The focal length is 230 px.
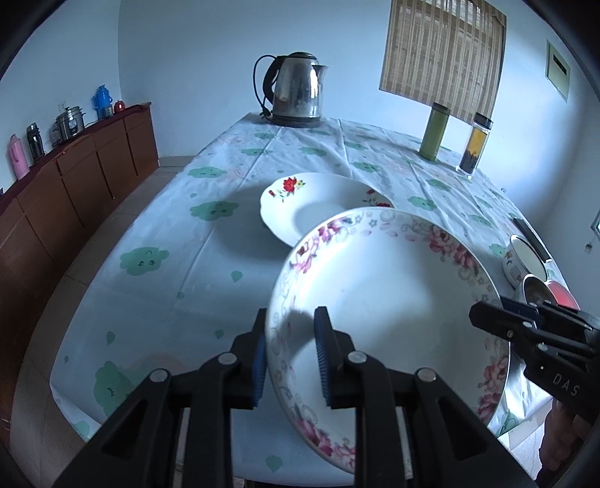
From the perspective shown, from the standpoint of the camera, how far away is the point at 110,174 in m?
1.411

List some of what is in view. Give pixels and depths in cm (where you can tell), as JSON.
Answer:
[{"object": "brown sideboard", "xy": [67, 180]}, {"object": "green flask", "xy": [434, 131], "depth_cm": 51.0}, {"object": "steel kettle", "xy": [296, 89], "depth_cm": 54.7}]

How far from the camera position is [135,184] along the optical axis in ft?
5.891

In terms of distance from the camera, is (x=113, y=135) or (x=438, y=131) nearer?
(x=438, y=131)

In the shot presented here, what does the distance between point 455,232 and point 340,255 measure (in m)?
0.292

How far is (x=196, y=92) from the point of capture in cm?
155.7

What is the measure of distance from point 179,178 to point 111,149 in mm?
1827

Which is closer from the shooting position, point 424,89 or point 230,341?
point 230,341

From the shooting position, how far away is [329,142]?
52.9 centimetres

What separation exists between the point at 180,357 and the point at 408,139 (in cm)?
91.6

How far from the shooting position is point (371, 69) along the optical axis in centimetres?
130.1

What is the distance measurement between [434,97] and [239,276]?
86.01 inches

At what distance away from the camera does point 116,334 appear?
16.1cm

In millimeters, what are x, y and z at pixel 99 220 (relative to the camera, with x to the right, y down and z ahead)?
(-1629, -307, 1407)

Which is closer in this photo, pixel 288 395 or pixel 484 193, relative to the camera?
pixel 288 395

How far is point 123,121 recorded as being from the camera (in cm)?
133.5

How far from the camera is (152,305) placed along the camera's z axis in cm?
18.9

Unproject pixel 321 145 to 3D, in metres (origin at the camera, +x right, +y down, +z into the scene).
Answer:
(0.067, -0.257, 0.485)
